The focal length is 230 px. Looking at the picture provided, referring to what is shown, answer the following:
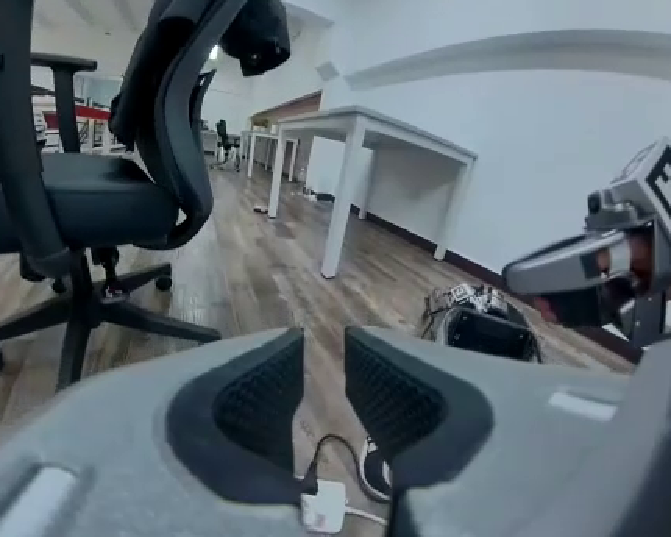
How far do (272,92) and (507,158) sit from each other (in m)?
4.42

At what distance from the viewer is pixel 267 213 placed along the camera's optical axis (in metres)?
1.77

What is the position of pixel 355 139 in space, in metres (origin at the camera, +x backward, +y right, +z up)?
(-0.808, 0.078, 0.488)

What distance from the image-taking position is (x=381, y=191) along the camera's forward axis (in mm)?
1971

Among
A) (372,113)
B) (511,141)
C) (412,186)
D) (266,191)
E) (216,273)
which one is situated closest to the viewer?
(372,113)

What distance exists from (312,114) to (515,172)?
1180mm

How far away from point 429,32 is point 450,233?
4.911 feet

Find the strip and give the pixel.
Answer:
(323, 509)

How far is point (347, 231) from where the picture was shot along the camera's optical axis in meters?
1.74

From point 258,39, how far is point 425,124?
1.50 metres

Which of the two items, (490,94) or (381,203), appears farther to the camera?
(381,203)

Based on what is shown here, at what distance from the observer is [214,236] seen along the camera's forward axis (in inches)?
47.31

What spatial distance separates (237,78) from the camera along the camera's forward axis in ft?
12.58

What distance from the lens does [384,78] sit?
1711 mm

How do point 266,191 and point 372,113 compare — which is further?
point 266,191

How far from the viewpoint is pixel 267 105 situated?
3.92 metres

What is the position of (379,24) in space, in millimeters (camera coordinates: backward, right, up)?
(-1434, 447, 2205)

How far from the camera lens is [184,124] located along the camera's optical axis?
263 mm
